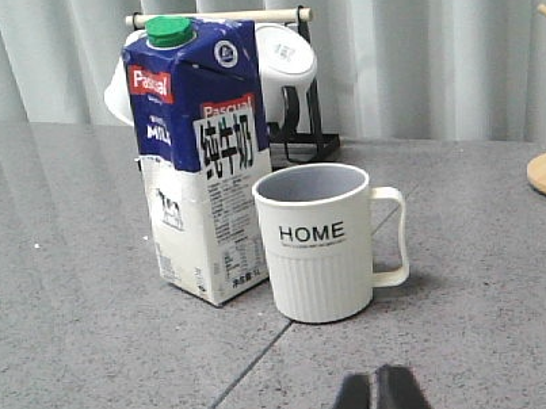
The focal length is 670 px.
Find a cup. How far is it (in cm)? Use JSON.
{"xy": [315, 205], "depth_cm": 43.7}
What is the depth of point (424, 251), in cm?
57.4
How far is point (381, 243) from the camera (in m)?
0.597
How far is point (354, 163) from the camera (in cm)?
79.8
